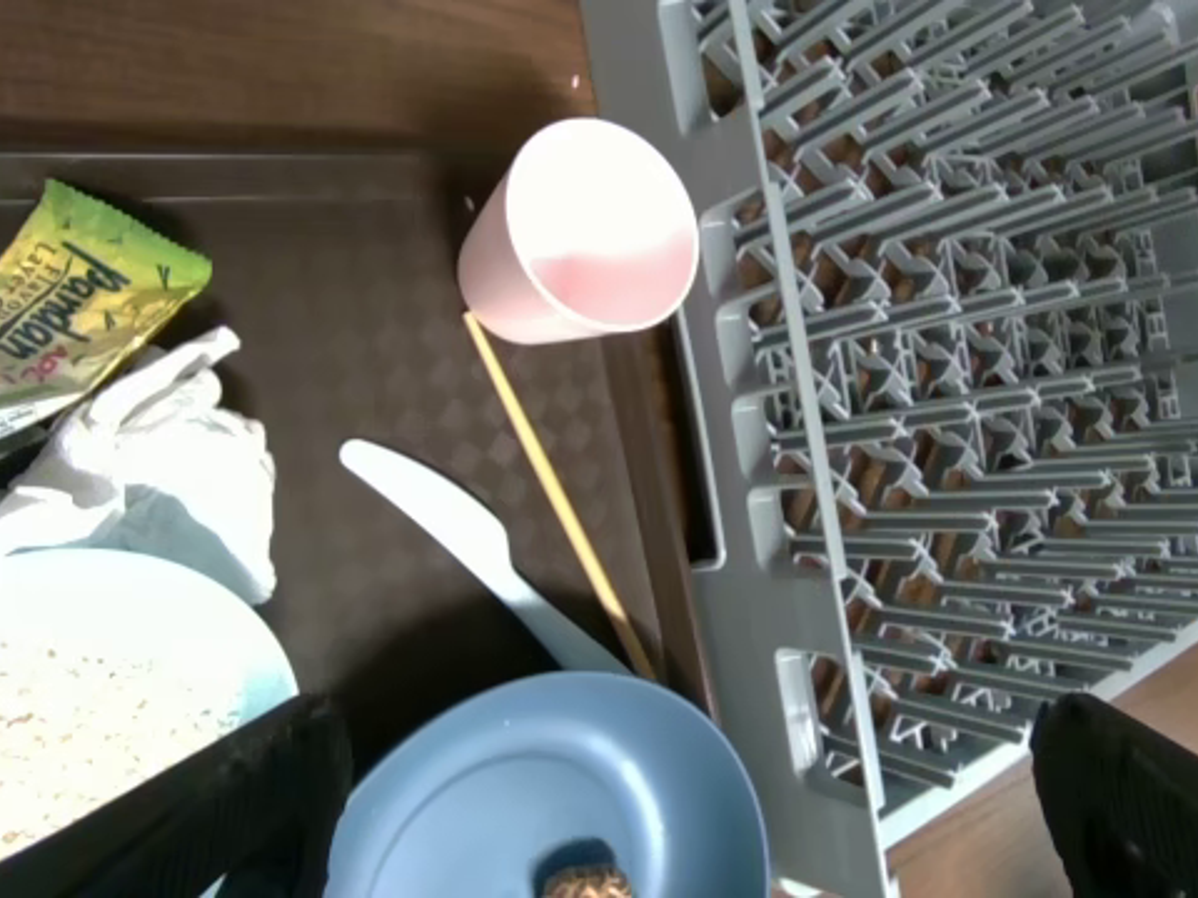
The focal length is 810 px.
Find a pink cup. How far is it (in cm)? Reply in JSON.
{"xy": [577, 258], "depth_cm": 33.2}
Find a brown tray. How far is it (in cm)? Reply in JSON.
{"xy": [328, 233], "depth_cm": 30.8}
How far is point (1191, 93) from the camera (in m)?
0.599
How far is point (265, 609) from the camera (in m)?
0.287
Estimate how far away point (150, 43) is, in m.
0.282
